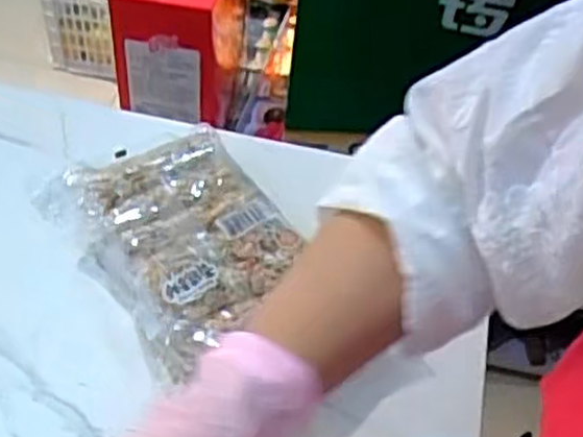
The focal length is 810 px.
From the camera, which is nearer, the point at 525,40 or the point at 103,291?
the point at 525,40

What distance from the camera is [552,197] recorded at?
316 mm

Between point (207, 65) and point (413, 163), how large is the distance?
3.071 ft

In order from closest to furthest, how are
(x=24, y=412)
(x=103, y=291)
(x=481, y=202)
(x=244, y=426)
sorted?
(x=244, y=426) → (x=481, y=202) → (x=24, y=412) → (x=103, y=291)

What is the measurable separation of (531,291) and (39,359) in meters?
0.335

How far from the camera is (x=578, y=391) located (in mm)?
274

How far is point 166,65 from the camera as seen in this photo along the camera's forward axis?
1241mm

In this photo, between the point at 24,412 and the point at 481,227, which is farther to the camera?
the point at 24,412

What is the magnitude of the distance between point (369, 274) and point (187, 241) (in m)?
0.197

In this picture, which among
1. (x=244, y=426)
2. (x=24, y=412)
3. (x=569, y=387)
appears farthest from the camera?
(x=24, y=412)

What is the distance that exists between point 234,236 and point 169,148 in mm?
96

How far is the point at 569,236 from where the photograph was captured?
306 mm

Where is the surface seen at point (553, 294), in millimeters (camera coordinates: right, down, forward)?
(113, 33, 354)

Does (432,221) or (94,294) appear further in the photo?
(94,294)

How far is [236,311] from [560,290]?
23.4cm

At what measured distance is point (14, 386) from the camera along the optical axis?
1.722 ft

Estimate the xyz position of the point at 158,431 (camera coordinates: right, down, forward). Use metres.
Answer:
(-0.051, 0.082, 0.305)

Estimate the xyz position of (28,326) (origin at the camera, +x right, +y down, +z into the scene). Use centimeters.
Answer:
(-18.4, 7.6, 55.7)

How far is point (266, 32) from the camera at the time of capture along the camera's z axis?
1.659m

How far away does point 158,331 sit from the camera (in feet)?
1.676

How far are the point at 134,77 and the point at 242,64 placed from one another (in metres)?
0.386

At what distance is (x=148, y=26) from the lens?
3.910 ft

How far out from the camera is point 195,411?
0.316 metres
